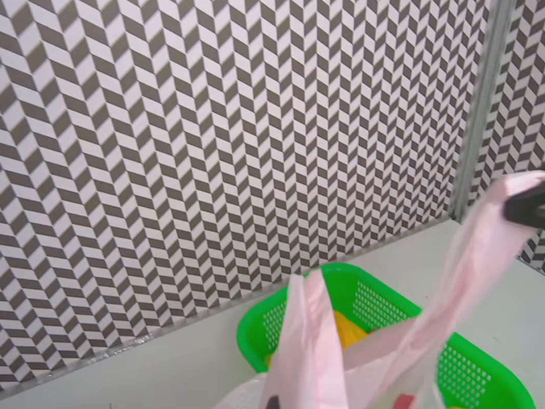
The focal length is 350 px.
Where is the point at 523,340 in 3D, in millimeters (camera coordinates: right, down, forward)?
(444, 224, 597)

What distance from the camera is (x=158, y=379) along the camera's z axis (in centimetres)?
59.1

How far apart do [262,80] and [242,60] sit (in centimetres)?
4.8

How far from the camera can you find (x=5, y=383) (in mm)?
621

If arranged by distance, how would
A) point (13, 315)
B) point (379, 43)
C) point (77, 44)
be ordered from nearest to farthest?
point (77, 44)
point (13, 315)
point (379, 43)

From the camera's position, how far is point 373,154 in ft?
2.536

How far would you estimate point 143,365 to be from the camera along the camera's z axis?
0.617 metres

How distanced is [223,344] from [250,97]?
0.426 m

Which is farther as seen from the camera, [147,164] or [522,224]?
[147,164]

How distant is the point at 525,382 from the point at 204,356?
53.3cm

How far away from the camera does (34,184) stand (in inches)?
20.58

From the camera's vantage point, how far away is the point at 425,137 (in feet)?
2.683

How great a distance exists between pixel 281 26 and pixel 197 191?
0.990ft

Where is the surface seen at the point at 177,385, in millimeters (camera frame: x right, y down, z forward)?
(-162, 290, 581)

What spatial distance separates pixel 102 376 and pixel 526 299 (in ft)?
2.668

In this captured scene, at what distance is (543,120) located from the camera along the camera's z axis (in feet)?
2.317

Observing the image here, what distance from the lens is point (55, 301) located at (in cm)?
60.5

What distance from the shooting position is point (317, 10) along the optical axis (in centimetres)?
59.1

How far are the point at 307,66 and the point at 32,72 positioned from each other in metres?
0.419

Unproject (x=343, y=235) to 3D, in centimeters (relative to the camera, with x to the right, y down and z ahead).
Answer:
(17.4, 7.2, 83.3)

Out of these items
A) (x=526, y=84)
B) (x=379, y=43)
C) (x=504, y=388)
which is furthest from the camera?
(x=526, y=84)

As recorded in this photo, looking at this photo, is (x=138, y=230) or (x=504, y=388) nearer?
(x=504, y=388)

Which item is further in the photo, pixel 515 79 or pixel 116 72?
pixel 515 79
